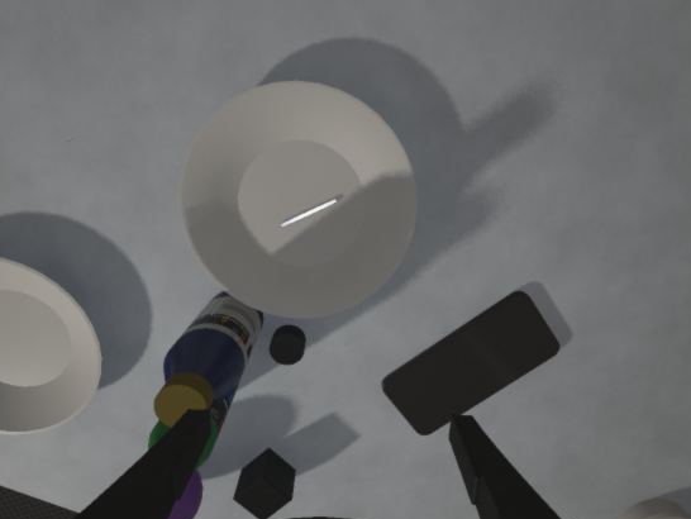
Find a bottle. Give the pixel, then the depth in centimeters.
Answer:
(208, 357), 24.9 centimeters

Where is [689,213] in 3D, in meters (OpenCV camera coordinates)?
(0.302, -0.040, 0.338)

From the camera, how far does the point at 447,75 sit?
0.304 meters

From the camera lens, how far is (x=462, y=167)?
0.322 metres

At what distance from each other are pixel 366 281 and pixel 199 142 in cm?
16.6

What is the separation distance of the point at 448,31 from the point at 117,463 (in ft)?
1.605

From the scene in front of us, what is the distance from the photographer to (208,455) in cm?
28.3

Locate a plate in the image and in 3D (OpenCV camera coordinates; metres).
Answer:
(287, 176), at (-0.046, -0.066, 0.317)

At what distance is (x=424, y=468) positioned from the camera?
40.1 centimetres

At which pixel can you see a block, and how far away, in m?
[265,485], 0.354 m

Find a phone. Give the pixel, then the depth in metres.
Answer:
(471, 363), 0.361 metres

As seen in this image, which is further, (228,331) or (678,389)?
(678,389)

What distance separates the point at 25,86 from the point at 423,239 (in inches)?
12.88

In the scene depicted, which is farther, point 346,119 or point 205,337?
point 346,119

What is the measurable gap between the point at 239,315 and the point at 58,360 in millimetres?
185

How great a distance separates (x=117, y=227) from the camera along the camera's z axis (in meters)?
0.328

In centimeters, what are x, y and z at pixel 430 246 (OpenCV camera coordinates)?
(7.4, -1.1, 33.9)

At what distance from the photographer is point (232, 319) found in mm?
293

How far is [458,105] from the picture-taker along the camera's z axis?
0.310 meters

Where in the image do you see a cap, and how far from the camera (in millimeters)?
(287, 344), 340 millimeters

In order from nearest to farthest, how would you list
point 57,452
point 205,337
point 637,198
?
1. point 205,337
2. point 637,198
3. point 57,452

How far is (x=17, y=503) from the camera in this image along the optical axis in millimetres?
1210
